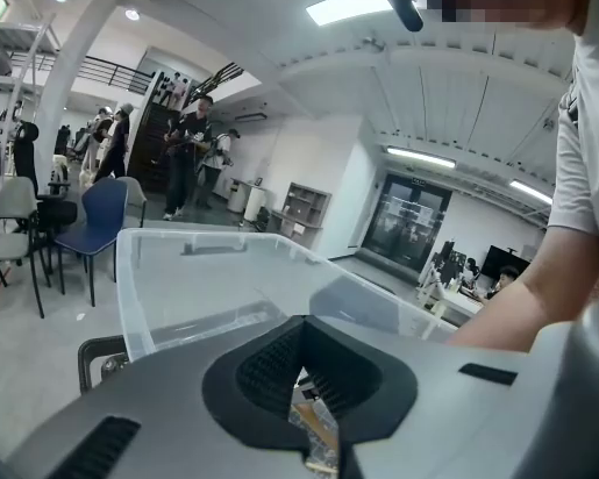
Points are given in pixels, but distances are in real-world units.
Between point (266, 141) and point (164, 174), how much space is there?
2.452 m

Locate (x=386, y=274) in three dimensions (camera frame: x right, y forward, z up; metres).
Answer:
(2.161, 4.074, -0.902)

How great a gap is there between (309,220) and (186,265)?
9.069 ft

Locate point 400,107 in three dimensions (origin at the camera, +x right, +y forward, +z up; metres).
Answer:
(1.485, 1.942, 1.909)

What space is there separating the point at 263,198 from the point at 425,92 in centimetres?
326.6

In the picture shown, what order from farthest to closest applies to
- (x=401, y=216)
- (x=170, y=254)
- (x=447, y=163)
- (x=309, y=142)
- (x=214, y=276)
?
(x=401, y=216), (x=309, y=142), (x=447, y=163), (x=214, y=276), (x=170, y=254)

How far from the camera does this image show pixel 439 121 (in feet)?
5.964

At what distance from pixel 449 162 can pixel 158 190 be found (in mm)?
5429

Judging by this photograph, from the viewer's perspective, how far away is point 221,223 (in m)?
2.693

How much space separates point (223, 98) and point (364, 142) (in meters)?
2.966

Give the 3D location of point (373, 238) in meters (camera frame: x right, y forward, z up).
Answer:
(2.086, 4.695, 0.001)

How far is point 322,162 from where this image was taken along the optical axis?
2928 millimetres

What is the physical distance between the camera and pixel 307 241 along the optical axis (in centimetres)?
291.4

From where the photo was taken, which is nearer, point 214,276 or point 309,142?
point 214,276

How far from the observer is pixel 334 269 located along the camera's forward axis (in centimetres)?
44.8

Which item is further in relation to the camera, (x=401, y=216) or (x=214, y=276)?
(x=401, y=216)

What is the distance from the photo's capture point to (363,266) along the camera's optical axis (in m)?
4.171

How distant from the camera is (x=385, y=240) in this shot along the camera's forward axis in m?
4.513

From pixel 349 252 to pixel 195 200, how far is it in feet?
12.813

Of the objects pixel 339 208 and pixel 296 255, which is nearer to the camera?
pixel 296 255

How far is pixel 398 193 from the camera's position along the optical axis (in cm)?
422.5

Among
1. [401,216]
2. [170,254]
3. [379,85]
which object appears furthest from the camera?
[401,216]

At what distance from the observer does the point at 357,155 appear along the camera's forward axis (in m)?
2.802
